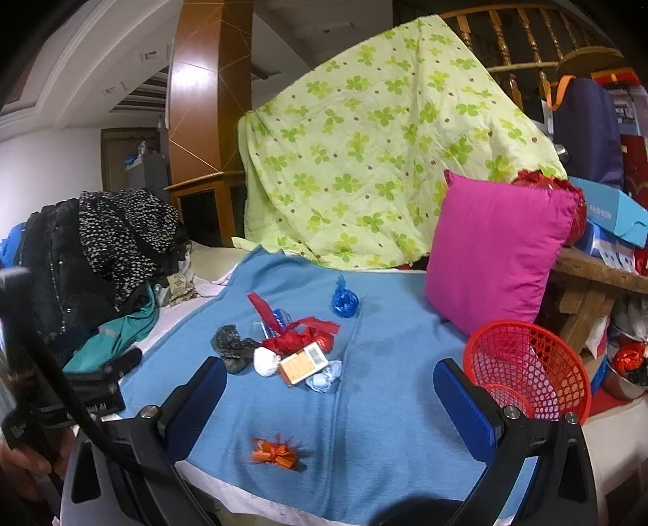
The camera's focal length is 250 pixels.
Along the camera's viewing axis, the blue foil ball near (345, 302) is 61.9 centimetres out.
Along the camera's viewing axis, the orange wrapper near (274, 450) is 30.0 centimetres out.
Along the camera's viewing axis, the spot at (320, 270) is 94.3 centimetres out.
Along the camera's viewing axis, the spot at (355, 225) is 109.3 centimetres out.
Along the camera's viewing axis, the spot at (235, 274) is 86.7 centimetres out.
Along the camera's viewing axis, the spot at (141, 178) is 320.5 centimetres out.
